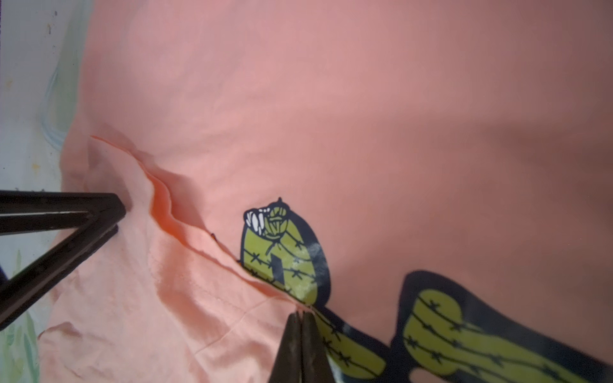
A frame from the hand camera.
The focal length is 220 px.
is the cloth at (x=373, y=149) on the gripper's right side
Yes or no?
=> Yes.
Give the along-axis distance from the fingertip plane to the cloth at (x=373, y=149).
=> About 0.017 metres.
